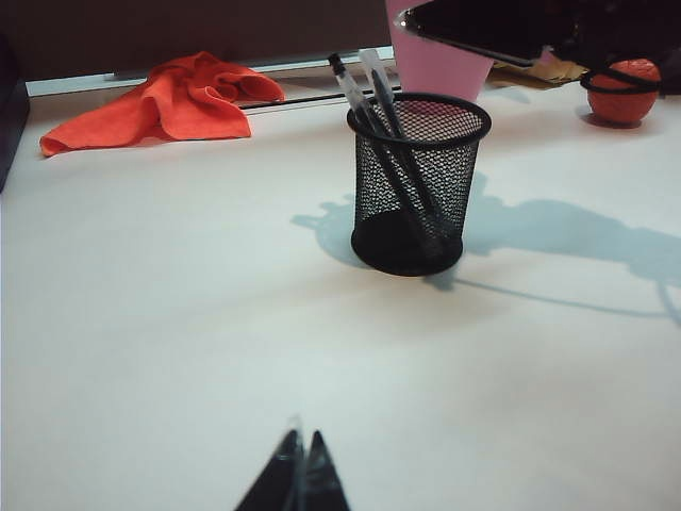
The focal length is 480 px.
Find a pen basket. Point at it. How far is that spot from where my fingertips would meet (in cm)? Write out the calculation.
Where the fingertips would meet: pixel (302, 450), depth ≈ 9.5 cm
Pen basket: pixel (415, 176), depth ≈ 28.6 cm
Forward = object depth − fingertip depth = 28.6 − 9.5 = 19.1 cm
Right of the fingertips ≈ 4.8 cm
Down from the fingertips ≈ -8.6 cm
Total distance = √(forward² + right² + down²) = √(19.1² + 4.8² + (-8.6)²) = 21.5 cm
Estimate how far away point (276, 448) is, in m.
0.227
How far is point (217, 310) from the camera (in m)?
0.301
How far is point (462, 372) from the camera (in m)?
0.263
